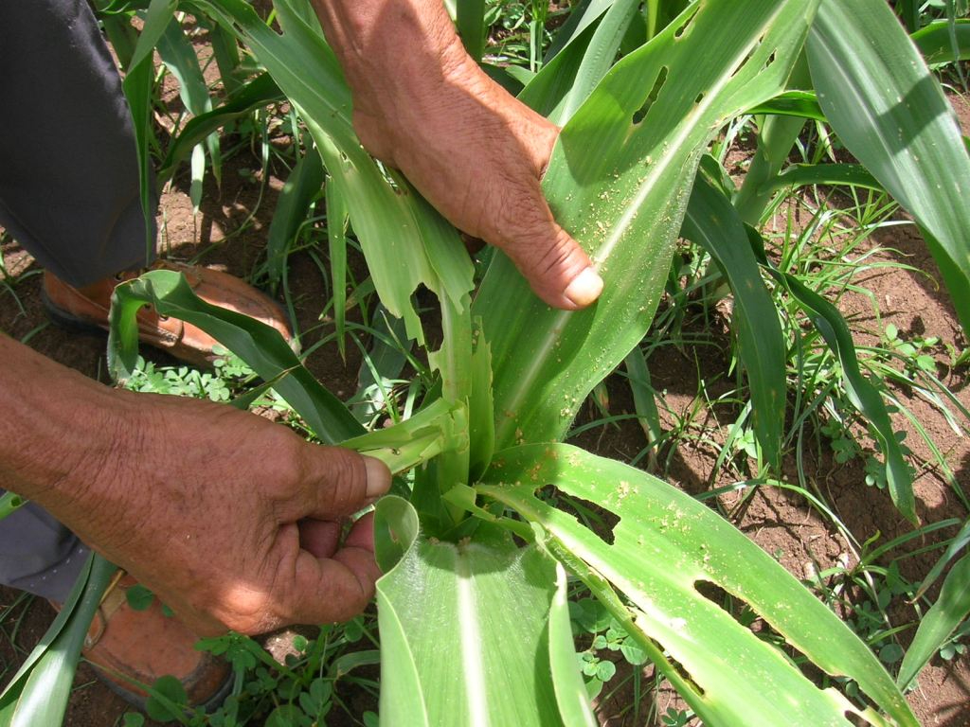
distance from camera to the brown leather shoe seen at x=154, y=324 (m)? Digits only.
1.10
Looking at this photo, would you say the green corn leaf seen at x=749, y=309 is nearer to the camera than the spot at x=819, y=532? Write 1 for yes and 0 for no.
1
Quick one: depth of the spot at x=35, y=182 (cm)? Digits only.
97
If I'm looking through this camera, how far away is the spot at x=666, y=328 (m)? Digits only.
1.10
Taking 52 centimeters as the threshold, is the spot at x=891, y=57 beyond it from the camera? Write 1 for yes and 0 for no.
1
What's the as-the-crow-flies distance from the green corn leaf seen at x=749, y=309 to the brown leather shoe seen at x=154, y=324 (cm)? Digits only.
59
